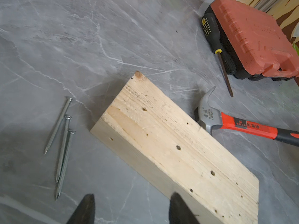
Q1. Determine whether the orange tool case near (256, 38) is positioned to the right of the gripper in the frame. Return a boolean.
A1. True

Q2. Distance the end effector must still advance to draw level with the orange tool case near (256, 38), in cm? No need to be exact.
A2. About 35 centimetres.

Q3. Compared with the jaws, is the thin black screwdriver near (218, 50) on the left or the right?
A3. Right.

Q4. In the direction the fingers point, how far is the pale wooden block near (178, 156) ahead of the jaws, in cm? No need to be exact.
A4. About 8 centimetres.

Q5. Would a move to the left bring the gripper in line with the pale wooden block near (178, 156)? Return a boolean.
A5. False

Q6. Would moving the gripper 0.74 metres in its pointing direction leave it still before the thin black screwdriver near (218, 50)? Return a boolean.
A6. False

